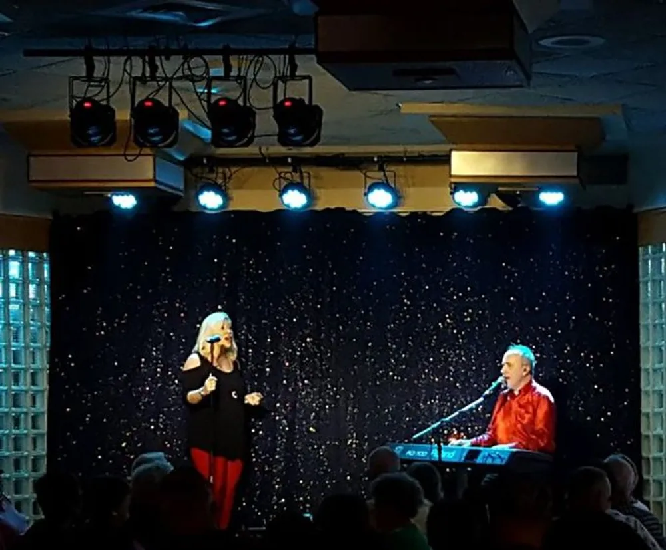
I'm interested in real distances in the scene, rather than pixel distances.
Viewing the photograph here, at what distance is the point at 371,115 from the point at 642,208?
232 cm

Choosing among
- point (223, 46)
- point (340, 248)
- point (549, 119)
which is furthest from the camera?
point (340, 248)

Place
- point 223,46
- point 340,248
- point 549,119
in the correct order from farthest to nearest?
point 340,248, point 549,119, point 223,46

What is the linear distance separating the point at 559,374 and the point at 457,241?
109cm

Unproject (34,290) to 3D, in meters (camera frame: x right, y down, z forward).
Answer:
(-2.01, 0.10, 13.32)

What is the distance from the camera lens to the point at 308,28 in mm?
8032

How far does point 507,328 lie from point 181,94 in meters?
3.37

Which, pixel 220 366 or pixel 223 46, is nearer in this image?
pixel 223 46

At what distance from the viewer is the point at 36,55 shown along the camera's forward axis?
851 cm

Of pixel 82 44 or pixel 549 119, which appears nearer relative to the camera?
pixel 82 44

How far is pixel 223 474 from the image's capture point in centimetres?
1265

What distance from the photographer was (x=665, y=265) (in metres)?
12.5

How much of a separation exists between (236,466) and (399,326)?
4.64 feet

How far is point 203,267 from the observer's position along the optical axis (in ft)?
43.3

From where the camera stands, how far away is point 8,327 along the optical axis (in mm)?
12989

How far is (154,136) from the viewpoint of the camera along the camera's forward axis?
28.2 ft

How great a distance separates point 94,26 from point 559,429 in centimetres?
566

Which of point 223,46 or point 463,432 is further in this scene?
point 463,432

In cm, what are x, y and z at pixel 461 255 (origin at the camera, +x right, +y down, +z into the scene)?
(84, -13, 1288)

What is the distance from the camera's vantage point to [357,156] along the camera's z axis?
13158 millimetres

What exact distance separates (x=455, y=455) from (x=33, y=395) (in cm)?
352

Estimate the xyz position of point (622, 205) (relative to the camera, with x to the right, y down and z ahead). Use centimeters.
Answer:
(188, -45, 1285)

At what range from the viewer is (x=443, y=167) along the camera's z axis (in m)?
13.2
